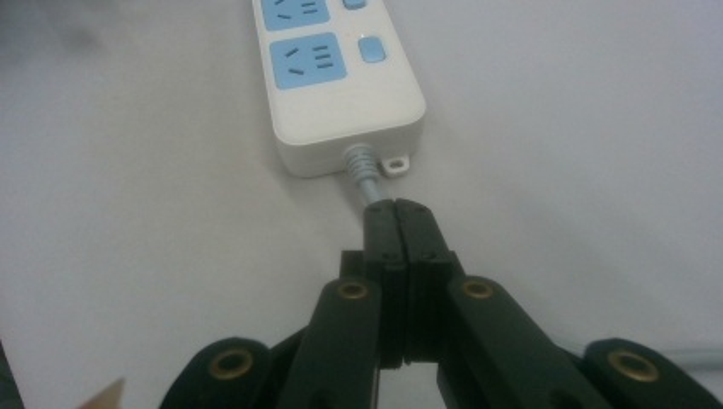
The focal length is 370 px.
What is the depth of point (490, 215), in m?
0.176
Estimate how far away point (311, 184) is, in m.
0.183
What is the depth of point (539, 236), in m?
0.171
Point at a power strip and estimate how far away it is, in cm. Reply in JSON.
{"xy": [336, 77], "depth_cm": 17.7}
